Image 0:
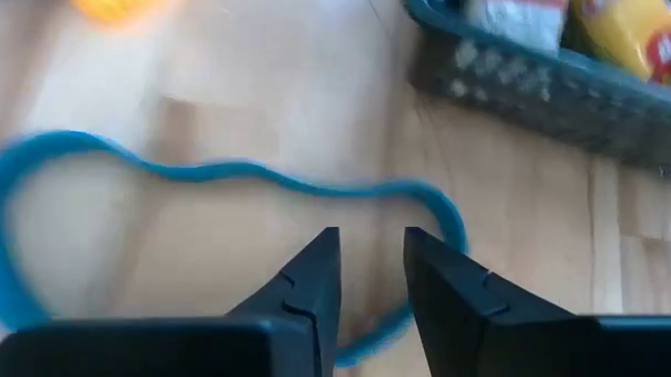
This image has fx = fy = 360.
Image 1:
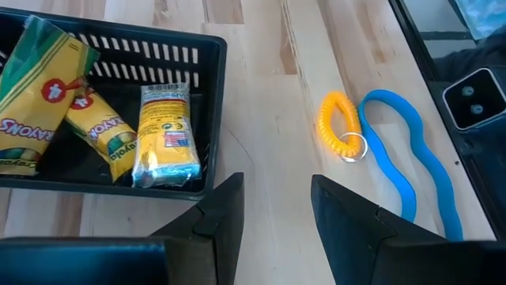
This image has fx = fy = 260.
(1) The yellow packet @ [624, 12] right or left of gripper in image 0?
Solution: Right.
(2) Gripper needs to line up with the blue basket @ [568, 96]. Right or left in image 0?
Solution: Right.
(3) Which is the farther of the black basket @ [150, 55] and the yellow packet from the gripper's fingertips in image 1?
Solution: The black basket.
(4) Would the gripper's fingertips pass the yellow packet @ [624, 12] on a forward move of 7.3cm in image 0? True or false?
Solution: True.
